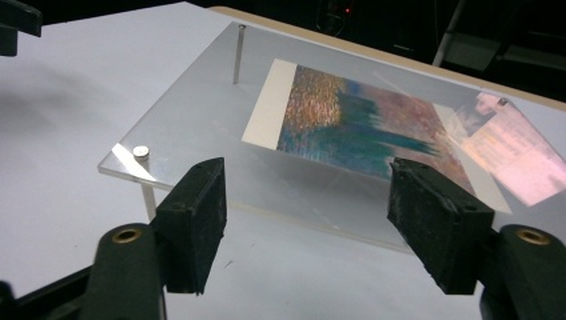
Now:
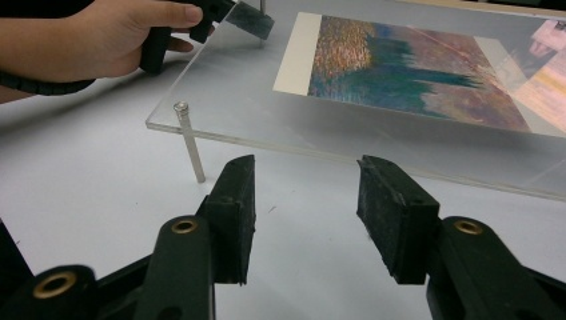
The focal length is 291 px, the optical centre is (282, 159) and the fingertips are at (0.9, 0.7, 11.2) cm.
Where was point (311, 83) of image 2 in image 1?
[281, 136]
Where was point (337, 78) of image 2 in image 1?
[306, 133]
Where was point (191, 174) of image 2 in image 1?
[146, 220]
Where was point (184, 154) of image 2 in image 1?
[140, 205]
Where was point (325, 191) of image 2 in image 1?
[287, 249]
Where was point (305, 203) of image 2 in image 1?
[264, 260]
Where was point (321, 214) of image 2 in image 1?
[280, 273]
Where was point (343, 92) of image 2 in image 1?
[312, 149]
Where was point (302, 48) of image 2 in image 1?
[275, 98]
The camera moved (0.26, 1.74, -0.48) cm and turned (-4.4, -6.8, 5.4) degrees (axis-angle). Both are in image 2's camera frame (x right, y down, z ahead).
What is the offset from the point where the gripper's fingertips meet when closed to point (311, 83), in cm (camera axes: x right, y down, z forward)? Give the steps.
In image 1: (281, 136)
Lens distortion: small
Corrected for the turn = (281, 136) rotated by (4.4, 6.8, -5.4) degrees = (313, 112)
Shift in y = 112 - 83 = 29 px
Pixels from centre = 112 - 159 = -47 px
Depth = (focal length * move down - pixels from centre * move ahead) / shift = (291 * 1.74 - (-47) * (-0.48)) / 29 = (506.34 - 22.56) / 29 = 483.78 / 29 = 16.7 cm
Right of the camera = (x - centre x) * depth / focal length = (311 - 282) * 16.7 / 291 = 1.7 cm
Down from the camera = (y - centre y) * depth / focal length = (83 - 159) * 16.7 / 291 = -4.4 cm
From the fingertips = (right, down, depth) - fingertips = (1.7, -4.4, 16.7) - (0.9, 0.7, 11.2) = (0.8, -5.1, 5.5) cm
Between the fingers? no
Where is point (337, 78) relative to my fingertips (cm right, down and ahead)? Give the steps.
In image 1: (306, 133)
Lens distortion: small
Corrected for the turn = (306, 133) rotated by (4.4, 6.8, -5.4) degrees = (338, 106)
Shift in y = 106 - 78 = 28 px
Pixels from centre = 106 - 159 = -53 px
Depth = (focal length * move down - pixels from centre * move ahead) / shift = (291 * 1.74 - (-53) * (-0.48)) / 28 = (506.34 - 25.44) / 28 = 480.9 / 28 = 17.2 cm
Right of the camera = (x - centre x) * depth / focal length = (337 - 282) * 17.2 / 291 = 3.3 cm
Down from the camera = (y - centre y) * depth / focal length = (78 - 159) * 17.2 / 291 = -4.8 cm
From the fingertips = (right, down, depth) - fingertips = (3.3, -4.8, 17.2) - (0.9, 0.7, 11.2) = (2.4, -5.5, 6.0) cm
Between the fingers? no
